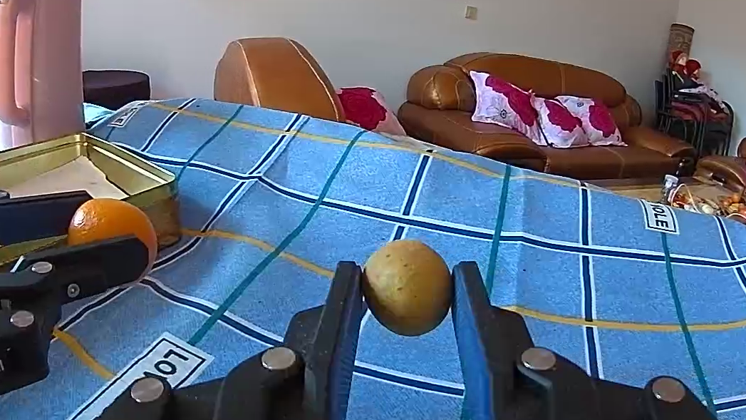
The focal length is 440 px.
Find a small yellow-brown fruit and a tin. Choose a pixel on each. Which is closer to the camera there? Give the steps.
Small yellow-brown fruit: at (409, 295), depth ≈ 10.8 cm
Tin: at (142, 170), depth ≈ 34.9 cm
Comparison: 10.8 < 34.9
Answer: small yellow-brown fruit
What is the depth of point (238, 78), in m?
1.50
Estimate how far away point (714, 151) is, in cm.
317.6
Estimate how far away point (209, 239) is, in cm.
32.7
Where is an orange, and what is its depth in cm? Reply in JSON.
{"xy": [111, 225], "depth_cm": 14.2}
